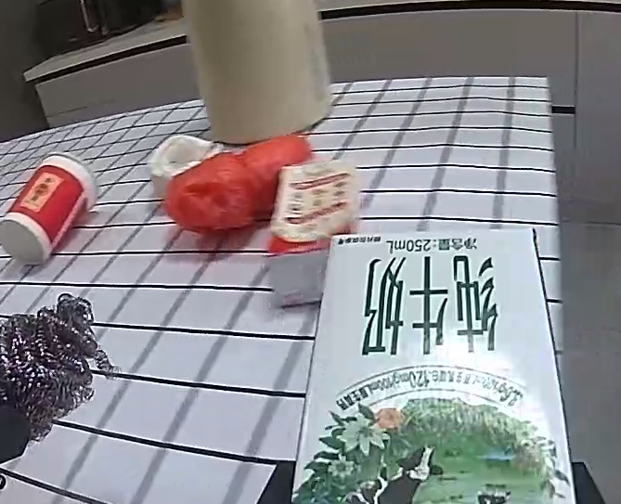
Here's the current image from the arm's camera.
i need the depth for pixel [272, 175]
37.9 cm
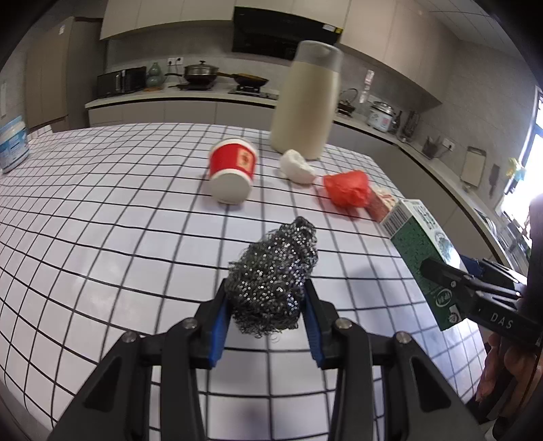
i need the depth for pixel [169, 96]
122.7 cm
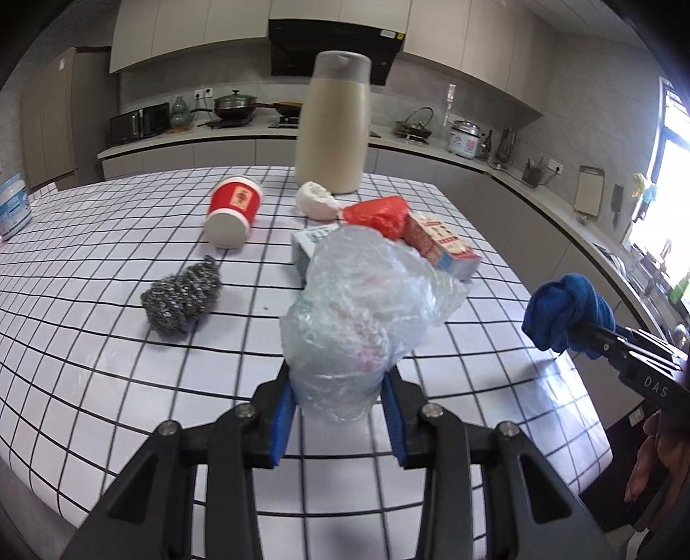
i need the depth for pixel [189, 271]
19.4 cm
